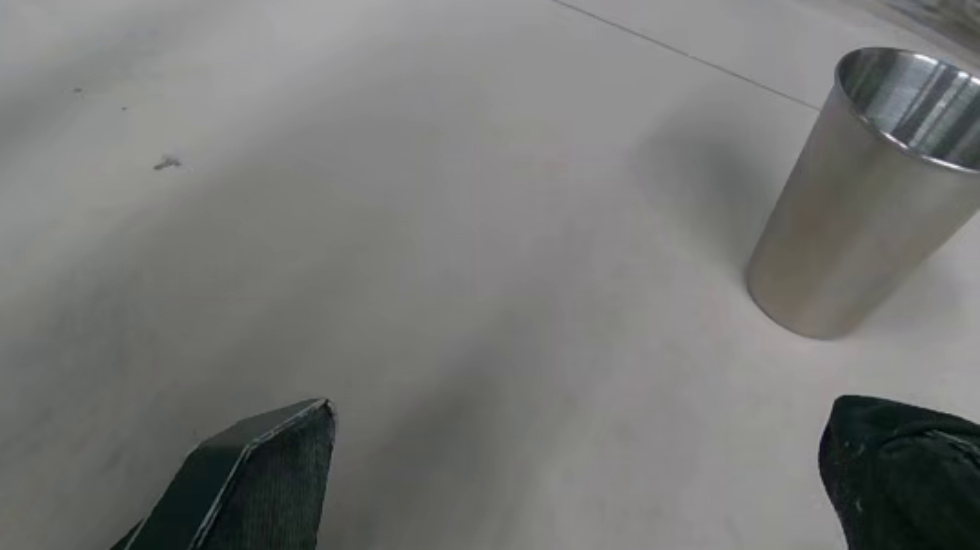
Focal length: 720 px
width of the metal cup in scene (inches)	2
the black drawstring pouch-the metal cup closer to camera	black drawstring pouch
